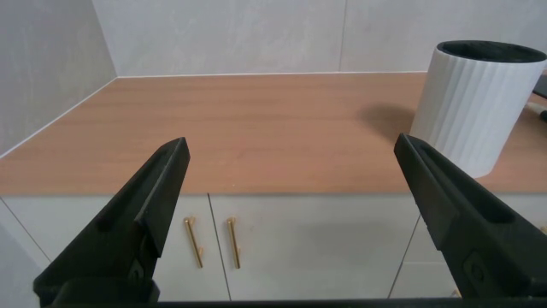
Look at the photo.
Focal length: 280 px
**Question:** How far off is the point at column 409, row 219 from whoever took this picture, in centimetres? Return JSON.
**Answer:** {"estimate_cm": 53}

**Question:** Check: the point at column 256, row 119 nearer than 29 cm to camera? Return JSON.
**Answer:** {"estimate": false}

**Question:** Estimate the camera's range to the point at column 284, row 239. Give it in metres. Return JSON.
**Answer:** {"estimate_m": 0.56}

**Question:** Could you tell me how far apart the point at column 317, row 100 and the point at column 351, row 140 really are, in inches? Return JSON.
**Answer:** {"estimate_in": 8}

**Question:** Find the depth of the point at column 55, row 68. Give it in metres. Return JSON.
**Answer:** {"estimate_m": 0.69}

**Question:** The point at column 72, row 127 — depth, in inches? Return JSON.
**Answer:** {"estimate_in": 26}

